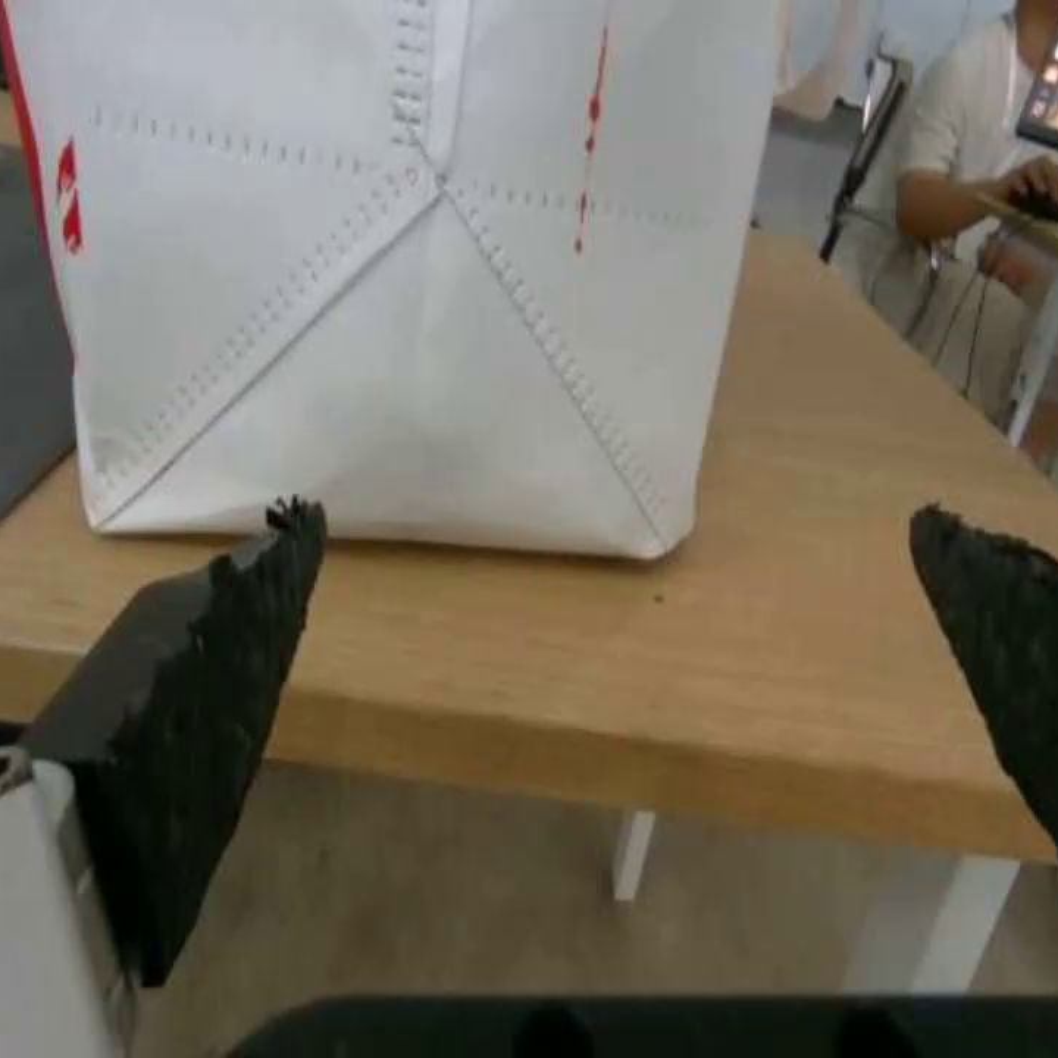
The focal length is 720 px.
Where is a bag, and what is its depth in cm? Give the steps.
Position in the image: (397, 259)
Edges: (56, 278), (735, 278)
Apparent size = 735 − 56 = 679 px
Physical size ≈ 20.6 cm
Depth = focal length × physical size ÷ apparent size = 720 × 20.6 ÷ 679 = 21.8 cm
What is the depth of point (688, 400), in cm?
24.4
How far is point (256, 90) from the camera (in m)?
0.192
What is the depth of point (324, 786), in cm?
114.4
